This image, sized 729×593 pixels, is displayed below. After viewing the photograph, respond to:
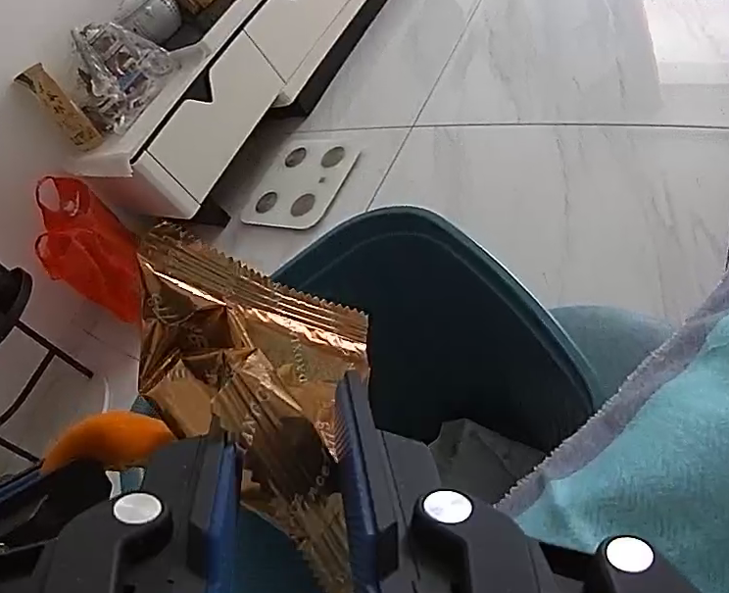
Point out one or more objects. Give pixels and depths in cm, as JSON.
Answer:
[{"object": "peel", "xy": [110, 438], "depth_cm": 13.4}, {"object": "crumpled gold snack wrapper", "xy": [252, 345], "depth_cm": 12.1}]

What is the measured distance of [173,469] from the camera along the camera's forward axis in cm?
8.6

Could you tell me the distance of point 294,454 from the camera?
11.2 cm

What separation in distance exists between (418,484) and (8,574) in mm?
59

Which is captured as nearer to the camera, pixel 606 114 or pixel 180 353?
pixel 180 353

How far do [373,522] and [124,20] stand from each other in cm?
168.3

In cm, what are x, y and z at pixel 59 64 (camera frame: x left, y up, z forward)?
(81.1, 62.2, 138.1)

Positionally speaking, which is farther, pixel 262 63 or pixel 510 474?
pixel 262 63

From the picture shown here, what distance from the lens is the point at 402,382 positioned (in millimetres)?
325

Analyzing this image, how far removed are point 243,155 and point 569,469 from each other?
165.6 centimetres

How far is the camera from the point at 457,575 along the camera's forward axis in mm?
69

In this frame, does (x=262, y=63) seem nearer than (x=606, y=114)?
No

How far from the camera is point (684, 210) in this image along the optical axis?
878mm

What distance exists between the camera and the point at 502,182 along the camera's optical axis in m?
1.111

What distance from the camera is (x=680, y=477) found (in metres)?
0.105

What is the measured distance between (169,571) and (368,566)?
0.025m

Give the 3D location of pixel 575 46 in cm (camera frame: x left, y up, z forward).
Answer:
(-50.0, 55.6, 123.8)

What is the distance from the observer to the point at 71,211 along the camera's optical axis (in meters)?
1.343
